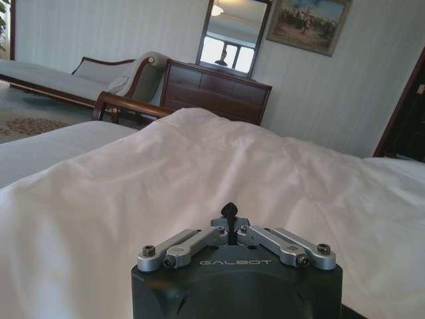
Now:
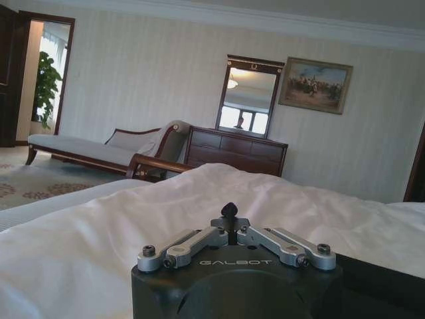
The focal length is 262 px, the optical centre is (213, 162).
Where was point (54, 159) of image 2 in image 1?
[13, 88]
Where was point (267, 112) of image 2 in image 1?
[253, 47]
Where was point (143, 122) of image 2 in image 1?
[115, 51]
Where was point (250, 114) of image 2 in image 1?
[235, 48]
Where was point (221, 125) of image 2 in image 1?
[202, 59]
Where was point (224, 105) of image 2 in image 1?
[207, 35]
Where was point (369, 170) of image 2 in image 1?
[349, 118]
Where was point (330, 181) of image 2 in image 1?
[310, 126]
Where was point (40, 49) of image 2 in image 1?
out of view
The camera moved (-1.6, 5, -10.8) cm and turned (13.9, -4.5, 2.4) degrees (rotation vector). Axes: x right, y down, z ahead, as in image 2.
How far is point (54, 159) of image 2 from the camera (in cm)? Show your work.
In image 1: (13, 88)
Lens distortion: small
With the camera's turn undone = (13, 88) rotated by (-13.9, 4.5, -2.4) degrees = (48, 163)
Shift in x = 48 - 54 = -6 px, too small to triangulate
Depth by eye: about 381.0 cm
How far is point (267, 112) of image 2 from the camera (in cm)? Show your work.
In image 1: (253, 47)
Lens distortion: small
With the camera's turn undone = (253, 47) rotated by (-13.9, 4.5, -2.4) degrees = (267, 114)
Shift in y = 114 - 112 = 2 px, too small to triangulate
Depth by eye: about 343.0 cm
